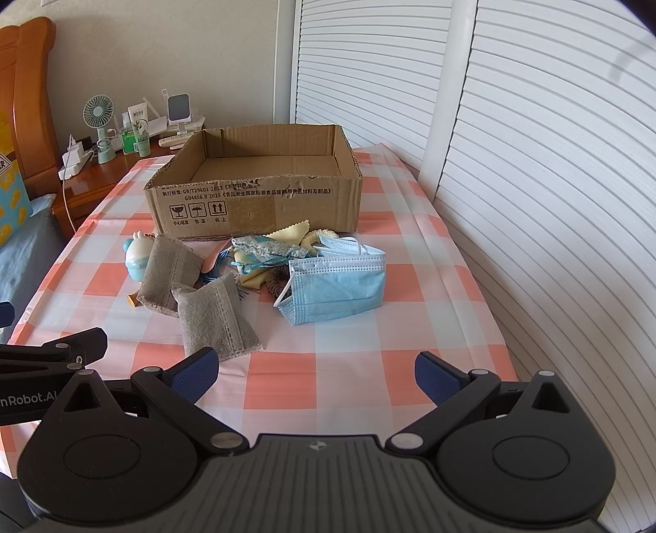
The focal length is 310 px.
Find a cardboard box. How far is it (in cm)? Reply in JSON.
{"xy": [249, 180], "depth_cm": 30.9}
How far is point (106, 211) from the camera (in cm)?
39.8
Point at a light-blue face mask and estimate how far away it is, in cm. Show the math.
Pixel: (338, 283)
Endpoints: (287, 283), (385, 268)
Apparent span = sqrt((385 - 287)**2 + (283 - 268)**2) = 99 px
Actual span ~ 8.7 cm
Depth = focal length * actual span / apparent span = 310 * 8.7 / 99 = 27.2 cm
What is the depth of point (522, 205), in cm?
34.5
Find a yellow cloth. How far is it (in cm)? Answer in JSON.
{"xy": [292, 234], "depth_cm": 33.9}
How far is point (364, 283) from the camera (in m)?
0.272
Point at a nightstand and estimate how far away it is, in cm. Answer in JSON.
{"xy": [87, 189], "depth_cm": 58.4}
